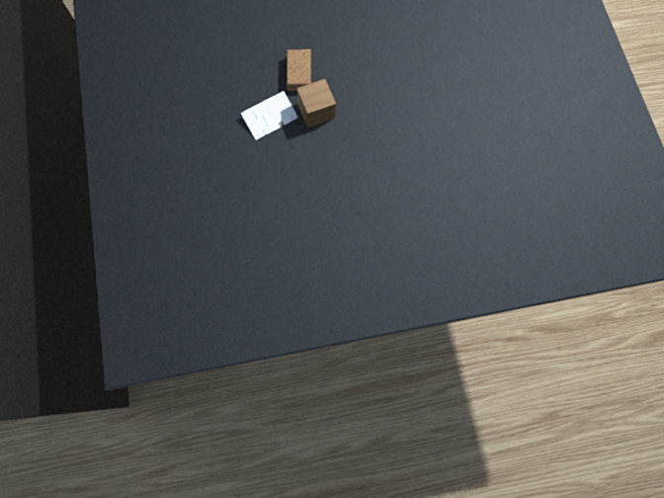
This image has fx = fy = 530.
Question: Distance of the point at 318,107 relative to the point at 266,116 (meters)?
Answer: 0.10

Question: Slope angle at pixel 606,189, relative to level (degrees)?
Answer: 0

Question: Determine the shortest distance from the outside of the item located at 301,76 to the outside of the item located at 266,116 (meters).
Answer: 0.01

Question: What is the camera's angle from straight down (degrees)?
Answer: 15

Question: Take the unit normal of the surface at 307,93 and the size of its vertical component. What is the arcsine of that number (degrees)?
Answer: 90

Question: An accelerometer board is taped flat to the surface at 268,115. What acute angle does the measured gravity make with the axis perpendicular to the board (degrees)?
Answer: 16

